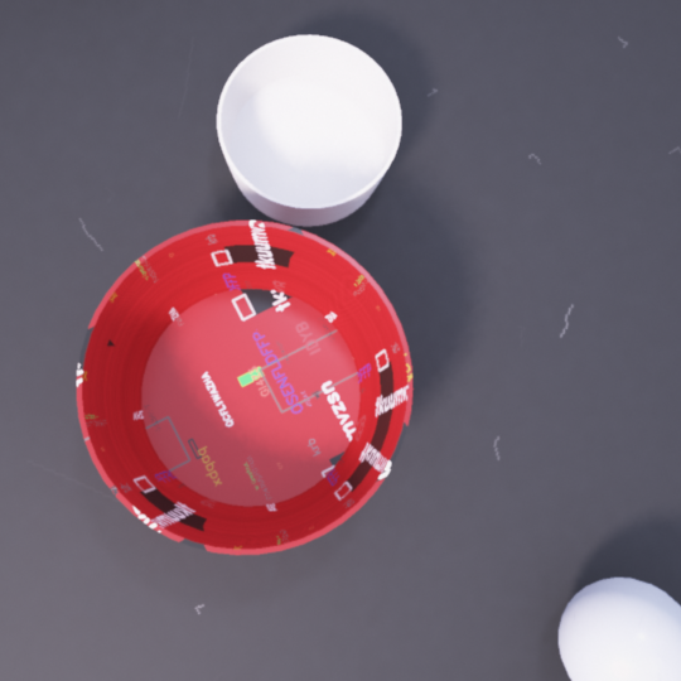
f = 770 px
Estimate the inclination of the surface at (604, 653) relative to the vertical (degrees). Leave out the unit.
49
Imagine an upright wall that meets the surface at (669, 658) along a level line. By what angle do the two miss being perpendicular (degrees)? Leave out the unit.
9
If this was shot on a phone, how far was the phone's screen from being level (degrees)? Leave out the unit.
10
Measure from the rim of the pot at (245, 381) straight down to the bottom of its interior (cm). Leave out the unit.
4.2
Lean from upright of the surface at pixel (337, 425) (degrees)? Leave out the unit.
90
